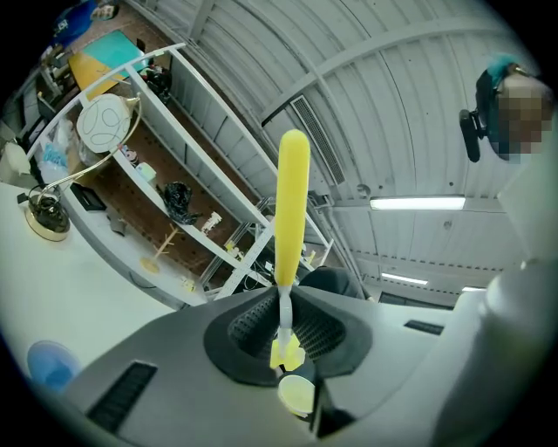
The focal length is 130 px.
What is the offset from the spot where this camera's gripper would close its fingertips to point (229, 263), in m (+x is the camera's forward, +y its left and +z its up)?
(0.848, 0.405, -0.264)

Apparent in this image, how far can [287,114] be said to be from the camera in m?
1.342

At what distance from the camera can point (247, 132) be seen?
38.82 inches

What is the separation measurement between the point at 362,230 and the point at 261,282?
256.2cm

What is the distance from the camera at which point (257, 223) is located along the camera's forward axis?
132.0 centimetres

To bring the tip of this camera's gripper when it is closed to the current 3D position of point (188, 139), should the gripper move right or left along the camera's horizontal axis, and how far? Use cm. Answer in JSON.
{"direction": "left", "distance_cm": 64.3}

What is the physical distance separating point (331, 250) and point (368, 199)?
1.631 m

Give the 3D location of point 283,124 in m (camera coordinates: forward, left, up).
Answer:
(1.469, -0.036, 1.262)

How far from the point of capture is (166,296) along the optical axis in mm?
1036

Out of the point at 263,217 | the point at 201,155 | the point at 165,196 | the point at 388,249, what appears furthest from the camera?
the point at 388,249

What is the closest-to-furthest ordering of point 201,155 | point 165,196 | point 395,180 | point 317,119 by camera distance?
point 165,196 < point 201,155 < point 317,119 < point 395,180

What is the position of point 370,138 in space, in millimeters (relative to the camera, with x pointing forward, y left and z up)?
(1310, -1140, 1065)

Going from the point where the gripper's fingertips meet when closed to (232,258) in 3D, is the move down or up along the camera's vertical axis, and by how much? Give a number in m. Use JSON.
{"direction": "down", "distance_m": 0.234}

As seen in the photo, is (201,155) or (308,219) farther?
(308,219)

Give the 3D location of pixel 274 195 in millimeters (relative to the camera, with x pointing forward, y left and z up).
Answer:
(1599, 83, 335)

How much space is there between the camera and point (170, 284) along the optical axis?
72.2 cm

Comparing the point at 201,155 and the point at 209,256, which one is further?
the point at 209,256

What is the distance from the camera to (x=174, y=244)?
120.2 cm

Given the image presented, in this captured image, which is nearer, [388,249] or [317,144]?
[317,144]

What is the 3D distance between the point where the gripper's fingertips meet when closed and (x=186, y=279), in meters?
1.177

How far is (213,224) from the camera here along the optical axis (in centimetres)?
97.1

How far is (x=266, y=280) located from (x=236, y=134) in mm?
1414

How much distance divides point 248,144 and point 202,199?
2.608ft

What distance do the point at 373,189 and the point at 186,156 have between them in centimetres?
252.5

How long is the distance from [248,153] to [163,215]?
1.107 metres

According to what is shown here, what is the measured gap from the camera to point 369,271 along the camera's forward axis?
3.749 meters

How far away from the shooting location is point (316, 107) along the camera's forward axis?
1.376 metres
